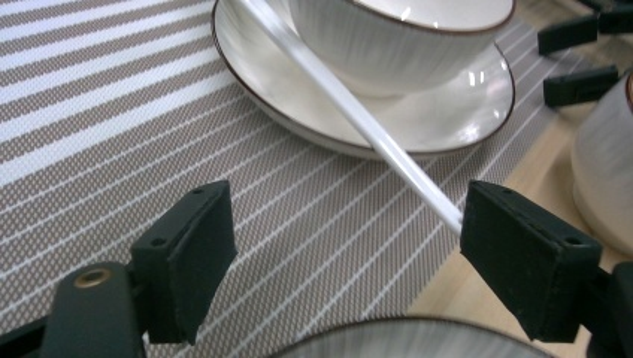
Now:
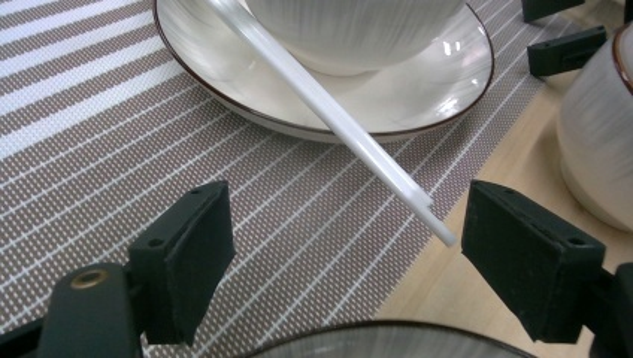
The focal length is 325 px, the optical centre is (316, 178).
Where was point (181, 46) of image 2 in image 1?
[231, 59]
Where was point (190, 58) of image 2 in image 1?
[239, 71]
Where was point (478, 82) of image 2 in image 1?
[499, 113]
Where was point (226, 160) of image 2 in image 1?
[268, 167]
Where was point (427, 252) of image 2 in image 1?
[449, 264]
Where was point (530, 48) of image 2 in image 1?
[546, 82]
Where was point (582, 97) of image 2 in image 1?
[597, 130]
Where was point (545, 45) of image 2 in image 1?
[560, 80]
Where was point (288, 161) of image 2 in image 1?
[325, 171]
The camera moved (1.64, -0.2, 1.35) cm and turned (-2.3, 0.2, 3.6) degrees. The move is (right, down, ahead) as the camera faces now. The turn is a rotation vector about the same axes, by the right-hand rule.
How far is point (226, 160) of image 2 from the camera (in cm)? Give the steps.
In image 1: (268, 167)
Lens distortion: small
With the camera's turn undone = (268, 167) rotated by (2.3, -0.2, -3.6) degrees = (266, 157)
Parallax in x = 266 - 226 = 40 px
Pixels from centre = 266 - 316 = -50 px
Depth = (focal length · move right - pixels from centre · move ahead) / parallax = (325 · 1.64 - (-50) · 1.35) / 40 = (533 - (-67.5)) / 40 = 600.5 / 40 = 15.0 cm
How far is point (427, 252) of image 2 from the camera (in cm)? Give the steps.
In image 1: (449, 264)
Lens distortion: small
With the camera's turn undone = (449, 264) rotated by (2.3, -0.2, -3.6) degrees = (451, 242)
Parallax in x = 451 - 427 = 24 px
Pixels from centre = 451 - 316 = 135 px
Depth = (focal length · move right - pixels from centre · move ahead) / parallax = (325 · 1.64 - 135 · 1.35) / 24 = (533 - 182.25) / 24 = 350.75 / 24 = 14.6 cm
